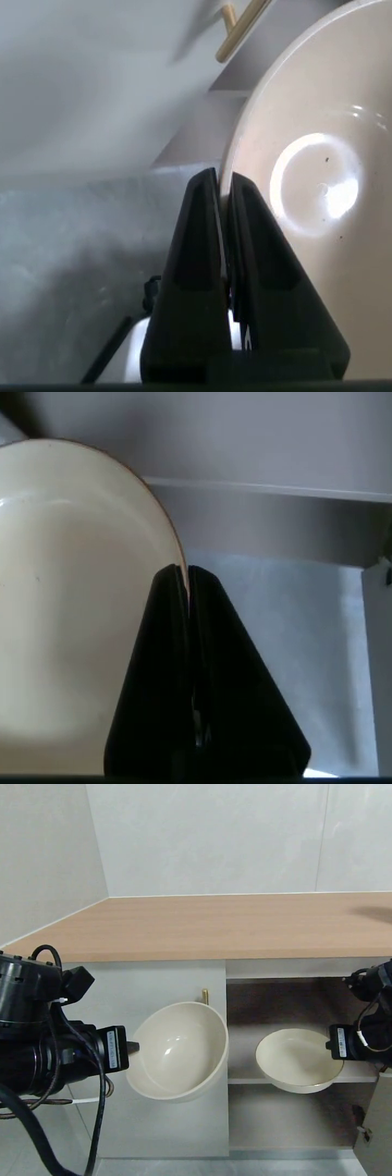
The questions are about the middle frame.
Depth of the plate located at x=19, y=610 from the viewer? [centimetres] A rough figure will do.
16 centimetres.
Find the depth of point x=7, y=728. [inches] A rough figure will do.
6 inches.
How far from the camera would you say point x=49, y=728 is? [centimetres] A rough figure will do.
15 centimetres.
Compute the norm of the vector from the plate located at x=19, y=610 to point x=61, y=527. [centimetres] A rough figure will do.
4 centimetres.
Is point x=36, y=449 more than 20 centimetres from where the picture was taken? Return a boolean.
False
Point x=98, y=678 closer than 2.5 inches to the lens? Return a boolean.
False
